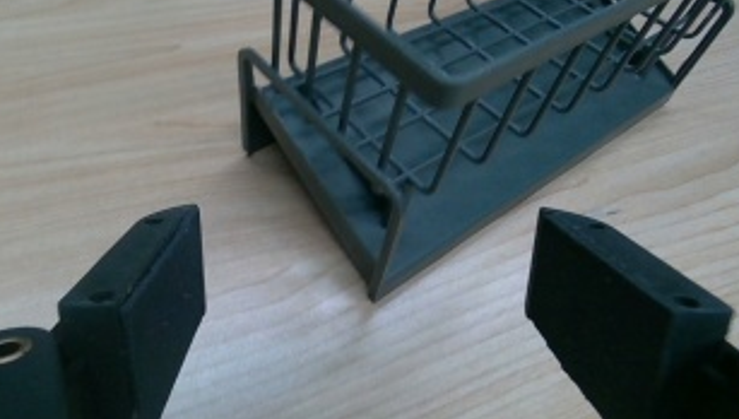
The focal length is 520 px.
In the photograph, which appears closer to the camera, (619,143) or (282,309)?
(282,309)

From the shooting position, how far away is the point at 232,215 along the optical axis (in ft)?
0.715

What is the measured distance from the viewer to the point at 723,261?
0.256 m

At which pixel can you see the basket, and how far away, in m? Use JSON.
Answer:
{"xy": [482, 80], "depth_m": 0.133}

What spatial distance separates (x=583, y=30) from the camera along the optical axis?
0.158m

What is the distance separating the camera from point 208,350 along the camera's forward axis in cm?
18.1

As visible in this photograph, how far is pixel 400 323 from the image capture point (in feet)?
0.669

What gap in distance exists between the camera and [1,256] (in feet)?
0.605

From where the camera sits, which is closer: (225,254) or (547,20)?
(225,254)

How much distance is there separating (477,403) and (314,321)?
0.066 m

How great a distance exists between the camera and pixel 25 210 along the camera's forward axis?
198mm

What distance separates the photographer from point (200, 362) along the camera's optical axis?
178 mm

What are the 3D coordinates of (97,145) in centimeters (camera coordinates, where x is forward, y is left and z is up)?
(22.6, 12.4, 2.9)

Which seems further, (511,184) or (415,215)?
(511,184)

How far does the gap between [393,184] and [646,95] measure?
0.629 feet

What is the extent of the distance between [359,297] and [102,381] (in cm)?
14.6

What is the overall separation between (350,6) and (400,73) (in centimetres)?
2.4

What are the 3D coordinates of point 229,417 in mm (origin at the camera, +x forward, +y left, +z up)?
(169, 47, -69)
